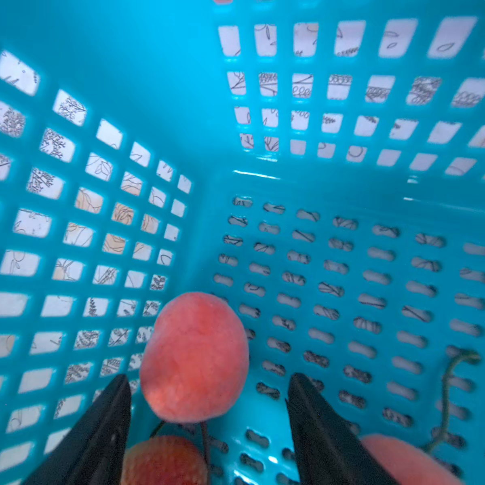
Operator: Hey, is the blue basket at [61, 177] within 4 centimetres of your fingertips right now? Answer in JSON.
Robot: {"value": false}
